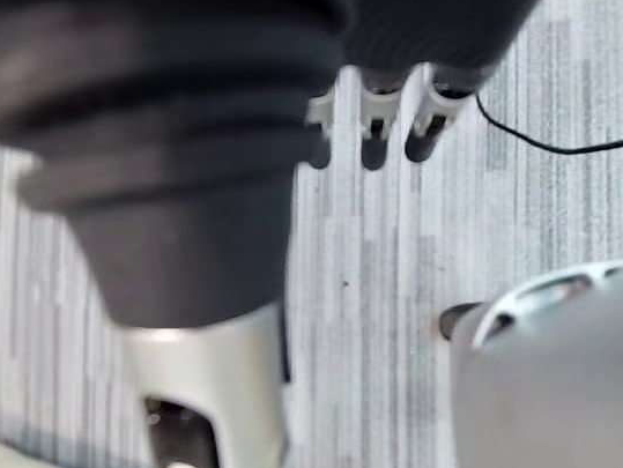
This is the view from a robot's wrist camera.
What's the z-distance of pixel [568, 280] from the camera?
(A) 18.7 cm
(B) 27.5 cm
(A) 18.7 cm
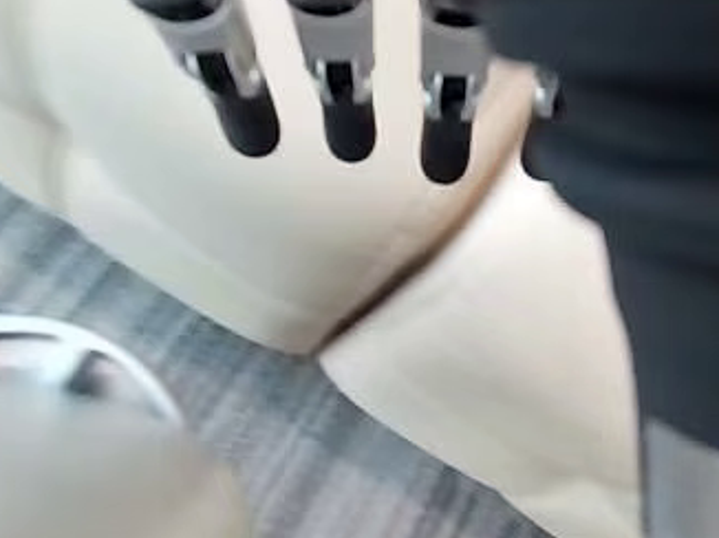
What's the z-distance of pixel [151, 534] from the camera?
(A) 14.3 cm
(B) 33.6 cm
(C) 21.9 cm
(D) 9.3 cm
(C) 21.9 cm
